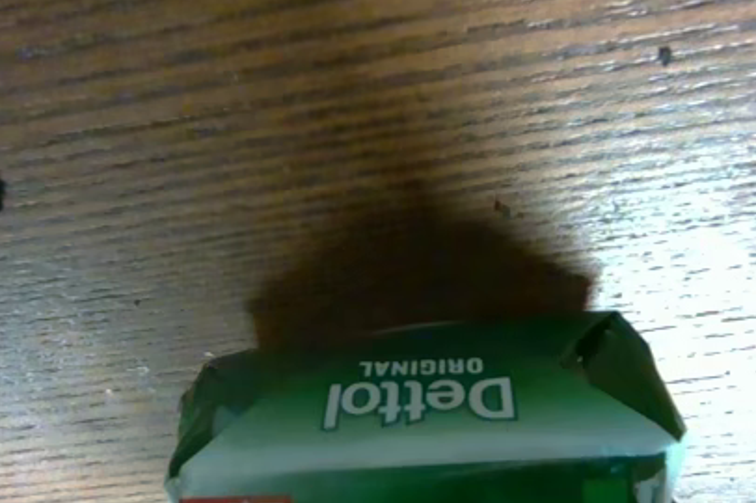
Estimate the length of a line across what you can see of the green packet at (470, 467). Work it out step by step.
Actual span ≈ 5.3 cm
Edges: (170, 467), (678, 467)
Span in the image = 678 - 170 = 508 px
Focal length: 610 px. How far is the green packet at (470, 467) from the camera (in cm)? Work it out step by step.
Distance = focal length · actual span / span in the image = 610 · 5.3 / 508 = 6.4 cm
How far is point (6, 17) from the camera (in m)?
0.062
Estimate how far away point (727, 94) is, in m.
0.067
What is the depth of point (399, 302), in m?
0.081
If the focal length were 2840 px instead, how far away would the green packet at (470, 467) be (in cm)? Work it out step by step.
Distance = focal length · actual span / span in the image = 2840 · 5.3 / 508 = 29.6 cm
